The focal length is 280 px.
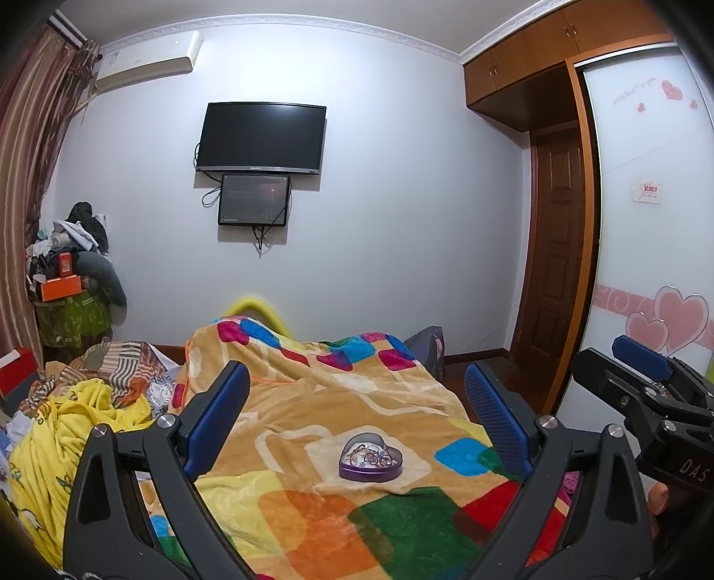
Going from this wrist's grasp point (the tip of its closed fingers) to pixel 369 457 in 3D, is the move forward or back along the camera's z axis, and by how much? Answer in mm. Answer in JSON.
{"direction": "forward", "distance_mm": 255}

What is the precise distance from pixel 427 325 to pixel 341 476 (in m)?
1.657

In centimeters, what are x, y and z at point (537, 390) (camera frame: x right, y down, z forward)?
(134.0, 76.5, 162.3)

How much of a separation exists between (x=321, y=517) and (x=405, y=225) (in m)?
1.673

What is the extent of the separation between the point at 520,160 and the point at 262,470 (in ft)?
8.571

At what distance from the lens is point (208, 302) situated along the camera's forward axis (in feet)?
4.878

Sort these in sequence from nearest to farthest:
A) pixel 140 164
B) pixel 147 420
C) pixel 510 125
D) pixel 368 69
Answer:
pixel 147 420
pixel 140 164
pixel 368 69
pixel 510 125

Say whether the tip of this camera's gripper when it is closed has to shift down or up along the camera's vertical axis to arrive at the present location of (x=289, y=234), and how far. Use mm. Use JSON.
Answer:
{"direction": "up", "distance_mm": 345}

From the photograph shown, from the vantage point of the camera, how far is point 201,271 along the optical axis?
56.77 inches

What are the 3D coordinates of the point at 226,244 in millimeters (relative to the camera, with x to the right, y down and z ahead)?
(-763, -254, 1456)

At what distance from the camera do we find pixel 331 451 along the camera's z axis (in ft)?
1.368

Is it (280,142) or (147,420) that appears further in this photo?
(280,142)

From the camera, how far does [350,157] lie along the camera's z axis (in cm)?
154.9

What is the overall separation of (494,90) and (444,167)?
71.6cm

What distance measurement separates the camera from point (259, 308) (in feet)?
5.072

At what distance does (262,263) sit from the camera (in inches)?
60.59

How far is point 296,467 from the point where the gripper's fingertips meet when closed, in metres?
0.356

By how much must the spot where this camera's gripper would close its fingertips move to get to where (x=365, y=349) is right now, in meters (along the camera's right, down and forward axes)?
(0.029, 0.185, 0.836)

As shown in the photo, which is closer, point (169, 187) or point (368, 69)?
point (169, 187)

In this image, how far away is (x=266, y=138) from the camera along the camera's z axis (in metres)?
1.328

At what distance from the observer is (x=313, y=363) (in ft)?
2.857

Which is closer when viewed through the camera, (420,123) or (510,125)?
(420,123)

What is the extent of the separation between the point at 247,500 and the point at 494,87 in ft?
7.345

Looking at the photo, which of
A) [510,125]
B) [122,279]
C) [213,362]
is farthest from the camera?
[510,125]

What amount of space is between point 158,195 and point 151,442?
1772 mm

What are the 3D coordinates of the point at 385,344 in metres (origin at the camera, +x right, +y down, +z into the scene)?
(0.103, 0.207, 0.989)

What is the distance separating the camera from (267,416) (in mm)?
492
